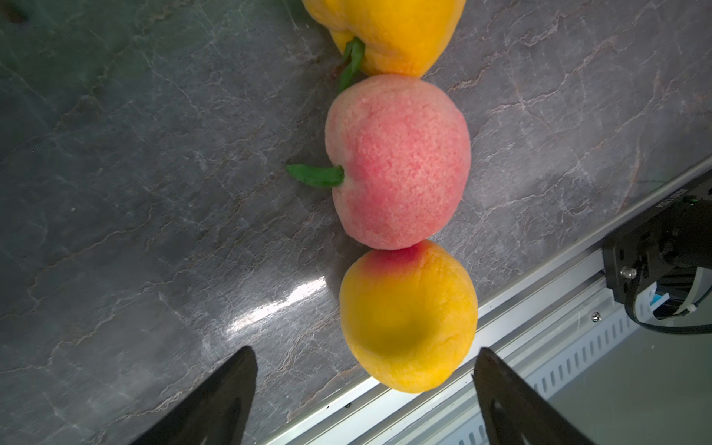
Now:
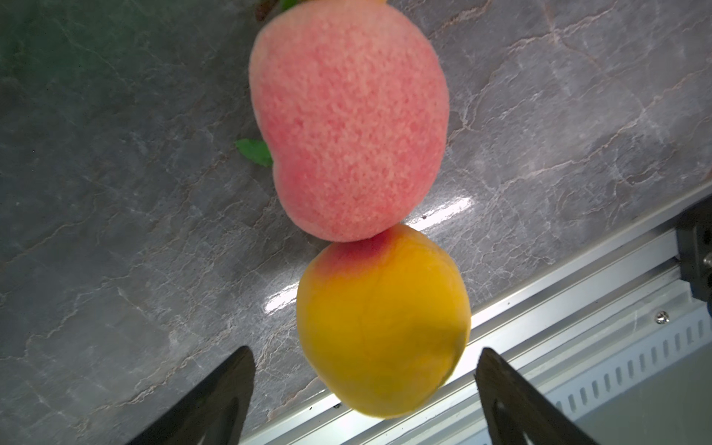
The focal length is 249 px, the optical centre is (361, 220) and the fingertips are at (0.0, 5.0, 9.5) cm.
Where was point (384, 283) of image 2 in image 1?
[424, 281]
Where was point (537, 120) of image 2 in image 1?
[510, 164]
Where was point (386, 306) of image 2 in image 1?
[427, 298]
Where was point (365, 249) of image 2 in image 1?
[403, 256]
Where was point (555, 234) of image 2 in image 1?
[523, 251]
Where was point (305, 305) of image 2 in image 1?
[354, 301]
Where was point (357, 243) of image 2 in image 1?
[395, 251]
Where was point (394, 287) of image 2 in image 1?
[431, 284]
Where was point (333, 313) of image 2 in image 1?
[385, 304]
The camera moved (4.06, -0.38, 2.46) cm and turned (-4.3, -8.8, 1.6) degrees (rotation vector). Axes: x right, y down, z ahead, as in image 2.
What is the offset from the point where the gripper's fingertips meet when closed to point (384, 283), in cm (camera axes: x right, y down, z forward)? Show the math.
In image 1: (424, 281)
Lens distortion: small
With the camera's turn undone = (424, 281) rotated by (4.3, 8.8, -1.6) degrees = (467, 262)
Shift in x = 467 − 384 = 83 px
Pixels from centre = 467 − 361 = 106 px
Depth = (focal length × move right − pixels from centre × move ahead) ÷ shift = (249 × 4.06 − 106 × 2.46) ÷ 83 = (1010.94 − 260.76) ÷ 83 = 750.18 ÷ 83 = 9.0 cm
Right of the camera ≈ 0.9 cm
Down from the camera ≈ 2.1 cm
Offset = (right, down, depth) − fingertips = (0.9, 2.1, 9.0) − (0.0, 5.0, 9.5) = (0.9, -2.9, -0.5) cm
Between the fingers? no
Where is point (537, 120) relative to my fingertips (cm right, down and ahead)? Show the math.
In image 1: (510, 164)
Lens distortion: small
With the camera's turn undone = (510, 164) rotated by (4.3, 8.8, -1.6) degrees = (570, 131)
Shift in x = 570 − 537 = 33 px
Pixels from centre = 570 − 361 = 209 px
Depth = (focal length × move right − pixels from centre × move ahead) ÷ shift = (249 × 4.06 − 209 × 2.46) ÷ 33 = (1010.94 − 514.14) ÷ 33 = 496.8 ÷ 33 = 15.1 cm
Right of the camera ≈ 10.7 cm
Down from the camera ≈ -5.6 cm
Offset = (right, down, depth) − fingertips = (10.7, -5.6, 15.1) − (0.0, 5.0, 9.5) = (10.7, -10.6, 5.6) cm
Between the fingers? no
